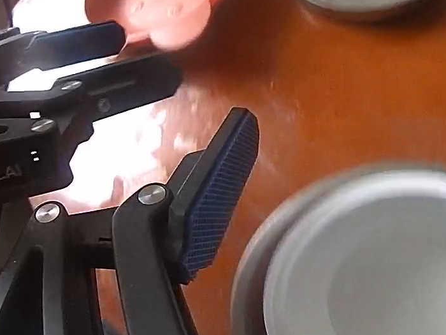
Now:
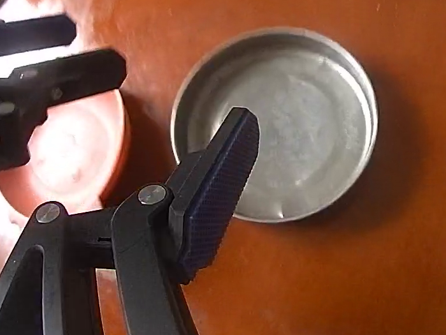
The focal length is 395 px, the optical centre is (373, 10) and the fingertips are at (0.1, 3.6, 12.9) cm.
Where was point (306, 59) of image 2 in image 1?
out of view
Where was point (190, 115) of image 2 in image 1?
out of view
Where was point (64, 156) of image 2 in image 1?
out of view
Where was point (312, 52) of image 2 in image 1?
out of view
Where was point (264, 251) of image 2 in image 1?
[358, 45]
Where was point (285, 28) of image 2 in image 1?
out of view
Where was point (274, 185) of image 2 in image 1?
out of view
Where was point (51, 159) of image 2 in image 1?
[149, 4]
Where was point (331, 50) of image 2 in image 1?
out of view
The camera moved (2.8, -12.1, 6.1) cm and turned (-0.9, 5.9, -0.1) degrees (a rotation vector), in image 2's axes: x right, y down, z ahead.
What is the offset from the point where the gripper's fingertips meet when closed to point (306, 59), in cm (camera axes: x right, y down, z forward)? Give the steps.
Same point in image 1: out of view, so can't triangulate
Estimated depth ≈ 27.6 cm
Right of the camera = (x − centre x) × depth ÷ focal length = (306 − 373) × 27.6 ÷ 395 = -4.7 cm
Down from the camera = (y − centre y) × depth ÷ focal length = (59 − 10) × 27.6 ÷ 395 = 3.4 cm
Offset = (right, down, depth) − fingertips = (-4.7, 3.4, 27.6) − (0.1, 3.6, 12.9) = (-4.8, -0.2, 14.7) cm
Between the fingers? no
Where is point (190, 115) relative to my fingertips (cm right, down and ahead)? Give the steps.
Same point in image 1: out of view, so can't triangulate
Estimated depth ≈ 23.9 cm
Right of the camera ≈ -12.4 cm
Down from the camera ≈ 7.1 cm
Offset = (right, down, depth) − fingertips = (-12.4, 7.1, 23.9) − (0.1, 3.6, 12.9) = (-12.5, 3.5, 11.0) cm
Between the fingers? no
